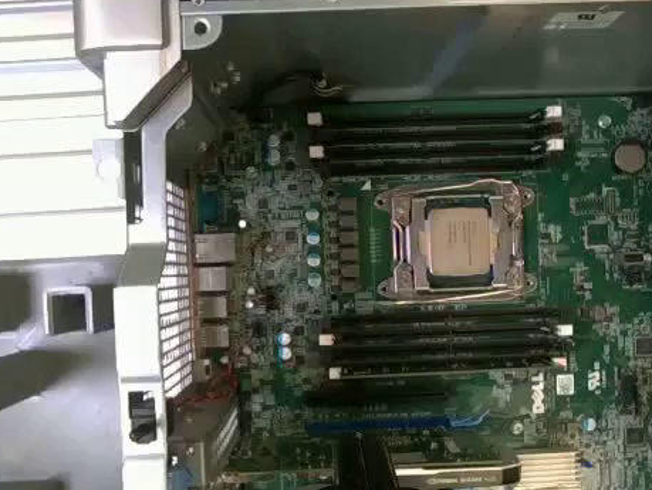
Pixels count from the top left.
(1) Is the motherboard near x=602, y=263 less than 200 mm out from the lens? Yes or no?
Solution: no
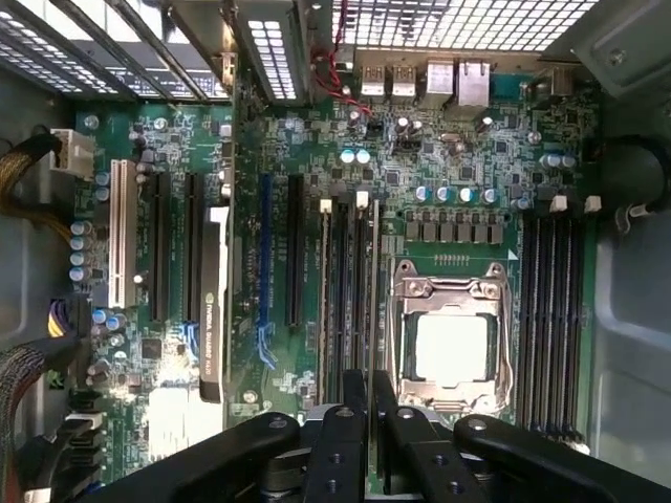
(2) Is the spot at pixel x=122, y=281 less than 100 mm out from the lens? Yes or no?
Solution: no
